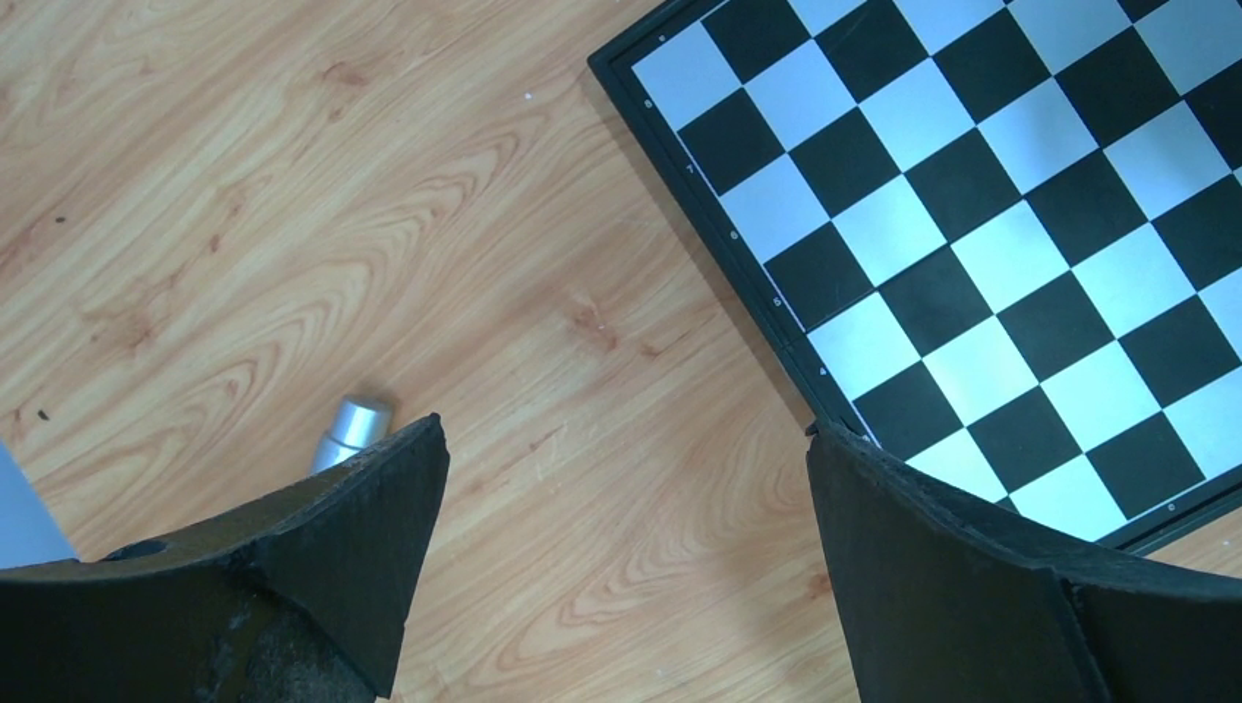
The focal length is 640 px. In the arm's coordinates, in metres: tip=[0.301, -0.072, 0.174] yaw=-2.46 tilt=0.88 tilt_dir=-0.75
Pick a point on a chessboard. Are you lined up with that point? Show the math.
Chessboard: pixel (951, 164)
Going straight down, the gripper lands at: (680, 385)
Offset right in the image ~ 0.117 m
Offset up in the image ~ 0.100 m
Image right, in the arm's axes = (cos(yaw), sin(yaw)) = (cos(-2.46), sin(-2.46)) = (-0.777, -0.630)
Image up, in the arm's axes = (-sin(yaw), cos(yaw)) = (0.630, -0.777)
Move = offset right * image right + offset up * image up = 0.117 * (-0.777, -0.630) + 0.100 * (0.630, -0.777) = (-0.028, -0.151) m
Goal = tip + move = (0.301, -0.072) + (-0.028, -0.151) = (0.273, -0.223) m
Length of the move = sqrt((-0.028)**2 + (-0.151)**2) = 0.154 m
Lined up (within 0.02 m)? 0.154 >= 0.02, so no
